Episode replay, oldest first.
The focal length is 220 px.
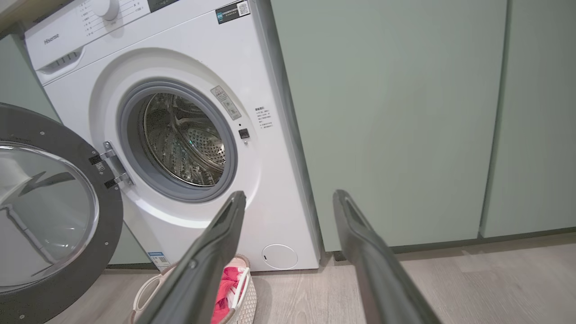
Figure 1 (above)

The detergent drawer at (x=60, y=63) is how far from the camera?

53.9 cm

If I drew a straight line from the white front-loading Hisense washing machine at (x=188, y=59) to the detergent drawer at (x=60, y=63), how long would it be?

38.2 cm

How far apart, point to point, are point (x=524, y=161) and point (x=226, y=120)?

71.7 cm

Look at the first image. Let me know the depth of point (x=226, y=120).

55.2 cm

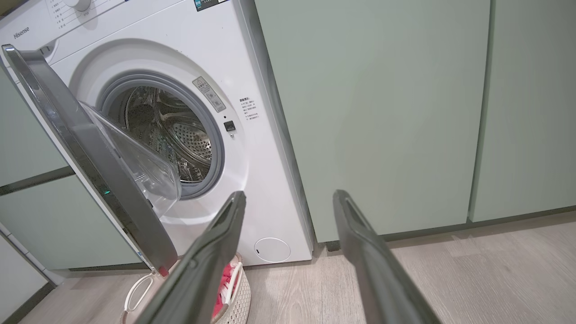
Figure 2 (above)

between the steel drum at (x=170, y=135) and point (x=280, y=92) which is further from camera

the steel drum at (x=170, y=135)

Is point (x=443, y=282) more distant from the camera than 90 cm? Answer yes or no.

no

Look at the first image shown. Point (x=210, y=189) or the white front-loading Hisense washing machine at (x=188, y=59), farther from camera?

point (x=210, y=189)

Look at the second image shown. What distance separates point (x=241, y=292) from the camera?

58.5 cm

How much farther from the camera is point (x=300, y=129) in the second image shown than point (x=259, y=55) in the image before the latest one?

6.9 cm

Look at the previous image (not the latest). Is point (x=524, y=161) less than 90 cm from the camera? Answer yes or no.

yes

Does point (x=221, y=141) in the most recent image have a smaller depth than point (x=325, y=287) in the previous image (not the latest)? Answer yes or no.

yes

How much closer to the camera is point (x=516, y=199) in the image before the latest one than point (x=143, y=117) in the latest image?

11.7 cm

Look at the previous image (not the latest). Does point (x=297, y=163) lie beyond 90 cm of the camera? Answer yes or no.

no

